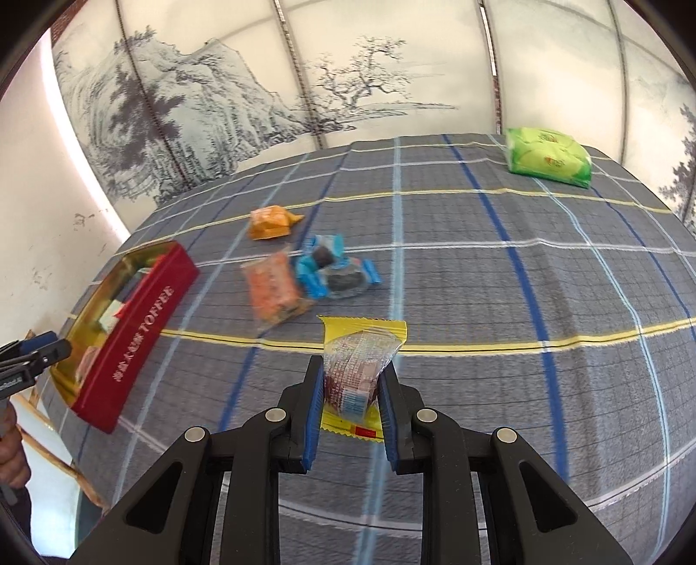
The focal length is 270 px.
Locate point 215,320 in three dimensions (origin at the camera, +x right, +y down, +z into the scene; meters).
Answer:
(-0.127, 0.024, 0.231)

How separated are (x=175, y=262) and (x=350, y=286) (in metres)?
0.212

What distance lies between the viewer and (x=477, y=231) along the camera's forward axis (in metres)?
0.233

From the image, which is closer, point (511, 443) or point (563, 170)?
point (511, 443)

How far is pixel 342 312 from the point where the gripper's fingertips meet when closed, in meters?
0.077

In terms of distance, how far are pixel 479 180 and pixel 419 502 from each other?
35.6 cm

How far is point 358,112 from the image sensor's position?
582mm

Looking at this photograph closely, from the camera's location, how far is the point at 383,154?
43.7cm

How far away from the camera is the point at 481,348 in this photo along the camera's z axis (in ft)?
0.505

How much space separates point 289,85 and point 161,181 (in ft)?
1.919

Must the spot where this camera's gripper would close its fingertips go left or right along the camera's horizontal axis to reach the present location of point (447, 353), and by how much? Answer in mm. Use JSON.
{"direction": "right", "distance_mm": 61}

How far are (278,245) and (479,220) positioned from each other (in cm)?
21.9

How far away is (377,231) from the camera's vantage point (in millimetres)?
266

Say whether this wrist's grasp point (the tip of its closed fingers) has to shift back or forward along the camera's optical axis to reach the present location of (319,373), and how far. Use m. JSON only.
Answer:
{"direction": "back", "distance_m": 0.025}

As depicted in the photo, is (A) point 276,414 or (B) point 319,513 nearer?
(A) point 276,414

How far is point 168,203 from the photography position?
663mm

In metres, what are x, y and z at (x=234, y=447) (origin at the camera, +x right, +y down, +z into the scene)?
(-0.034, 0.045, 0.065)

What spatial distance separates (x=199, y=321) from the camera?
0.768ft

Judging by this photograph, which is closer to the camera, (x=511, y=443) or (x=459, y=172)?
(x=511, y=443)

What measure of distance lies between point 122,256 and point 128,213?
0.584 meters

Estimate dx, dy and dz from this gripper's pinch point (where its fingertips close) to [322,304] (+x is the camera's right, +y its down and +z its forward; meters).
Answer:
(-0.022, -0.029, 0.084)

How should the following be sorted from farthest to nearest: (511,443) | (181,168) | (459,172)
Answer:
(181,168)
(459,172)
(511,443)

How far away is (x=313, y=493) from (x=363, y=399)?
7.1 cm

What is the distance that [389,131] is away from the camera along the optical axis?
60.6cm

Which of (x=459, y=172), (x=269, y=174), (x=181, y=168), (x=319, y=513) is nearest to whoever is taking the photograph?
(x=319, y=513)

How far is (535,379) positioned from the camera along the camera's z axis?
0.128 m

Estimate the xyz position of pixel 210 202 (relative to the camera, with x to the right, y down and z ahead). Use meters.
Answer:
(-0.304, -0.201, 0.502)
